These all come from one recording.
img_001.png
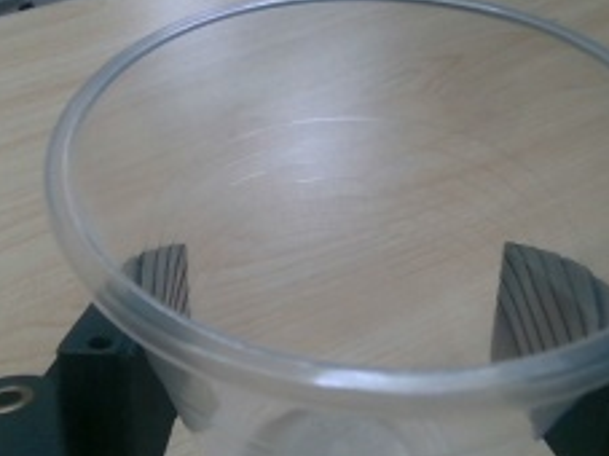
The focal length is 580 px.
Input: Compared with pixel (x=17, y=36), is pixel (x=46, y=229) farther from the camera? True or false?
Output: false
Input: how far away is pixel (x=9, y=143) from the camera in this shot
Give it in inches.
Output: 9.6 inches
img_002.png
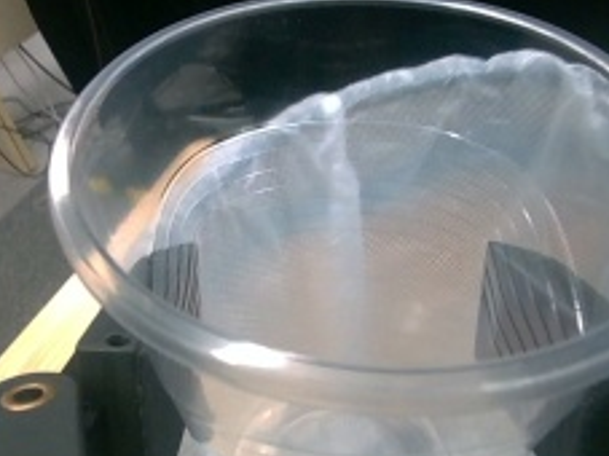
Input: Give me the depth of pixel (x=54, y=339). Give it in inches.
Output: 19.7 inches
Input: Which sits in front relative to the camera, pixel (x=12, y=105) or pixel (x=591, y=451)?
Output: pixel (x=591, y=451)
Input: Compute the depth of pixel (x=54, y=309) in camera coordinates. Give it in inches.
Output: 20.6 inches
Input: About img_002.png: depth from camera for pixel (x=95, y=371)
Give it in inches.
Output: 3.0 inches
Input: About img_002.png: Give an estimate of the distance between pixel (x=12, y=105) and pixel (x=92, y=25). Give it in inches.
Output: 26.2 inches
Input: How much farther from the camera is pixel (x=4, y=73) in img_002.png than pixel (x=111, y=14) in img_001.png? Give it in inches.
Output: 58.5 inches
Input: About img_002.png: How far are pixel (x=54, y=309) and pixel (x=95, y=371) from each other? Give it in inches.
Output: 19.5 inches
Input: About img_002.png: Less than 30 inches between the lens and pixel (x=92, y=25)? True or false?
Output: false
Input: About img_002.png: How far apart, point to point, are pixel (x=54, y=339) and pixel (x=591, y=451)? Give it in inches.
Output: 19.7 inches
